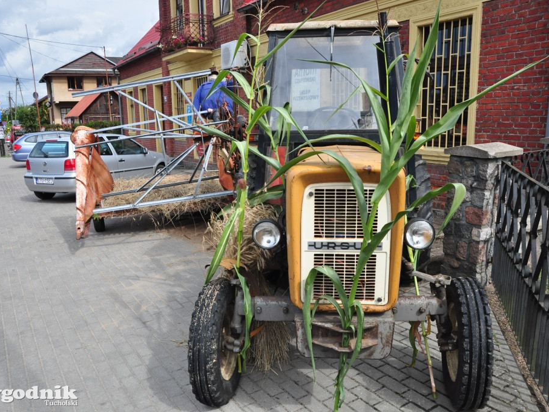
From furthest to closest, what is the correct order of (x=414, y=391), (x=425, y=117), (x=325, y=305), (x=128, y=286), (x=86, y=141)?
1. (x=425, y=117)
2. (x=86, y=141)
3. (x=128, y=286)
4. (x=414, y=391)
5. (x=325, y=305)

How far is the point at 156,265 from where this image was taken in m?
6.32

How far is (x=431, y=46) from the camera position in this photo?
2197mm

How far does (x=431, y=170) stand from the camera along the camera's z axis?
8.22 meters

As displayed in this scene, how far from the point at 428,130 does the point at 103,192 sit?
253 inches

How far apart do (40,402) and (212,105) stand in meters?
5.05

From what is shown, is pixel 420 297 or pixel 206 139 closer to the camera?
pixel 420 297

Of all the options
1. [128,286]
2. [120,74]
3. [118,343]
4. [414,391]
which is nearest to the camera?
[414,391]

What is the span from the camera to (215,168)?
1036 cm

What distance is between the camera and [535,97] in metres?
6.50

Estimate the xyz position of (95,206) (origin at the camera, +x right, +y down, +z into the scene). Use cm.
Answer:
(-276, 0, 721)

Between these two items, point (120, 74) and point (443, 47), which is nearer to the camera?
point (443, 47)

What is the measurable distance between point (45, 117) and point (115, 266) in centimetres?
5342

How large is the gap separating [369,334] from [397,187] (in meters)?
0.89

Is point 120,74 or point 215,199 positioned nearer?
point 215,199

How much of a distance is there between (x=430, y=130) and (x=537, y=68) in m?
5.19

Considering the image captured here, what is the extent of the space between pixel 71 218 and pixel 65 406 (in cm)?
697

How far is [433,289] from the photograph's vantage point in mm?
3140

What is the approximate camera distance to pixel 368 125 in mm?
3695

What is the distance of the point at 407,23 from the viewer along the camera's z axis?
27.7ft

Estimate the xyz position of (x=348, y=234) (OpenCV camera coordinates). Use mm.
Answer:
(430, 163, 2696)

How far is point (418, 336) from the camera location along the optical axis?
3.27m

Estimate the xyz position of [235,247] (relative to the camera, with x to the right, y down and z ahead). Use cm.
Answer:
(-28, 29, 327)
